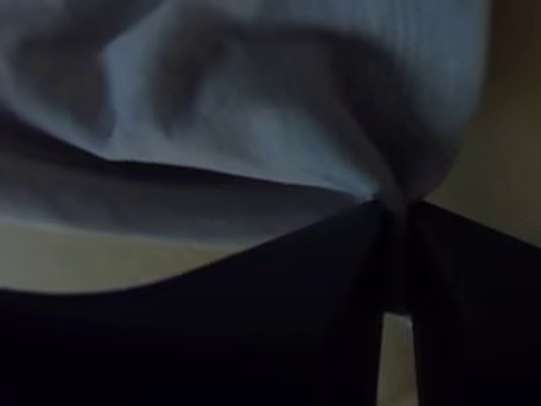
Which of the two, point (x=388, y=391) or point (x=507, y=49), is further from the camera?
point (x=388, y=391)
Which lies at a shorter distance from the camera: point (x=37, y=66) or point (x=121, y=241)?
point (x=37, y=66)
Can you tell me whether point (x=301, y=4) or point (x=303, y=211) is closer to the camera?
point (x=301, y=4)
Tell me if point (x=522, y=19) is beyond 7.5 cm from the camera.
yes
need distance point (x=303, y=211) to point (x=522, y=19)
roughly 6.9 cm
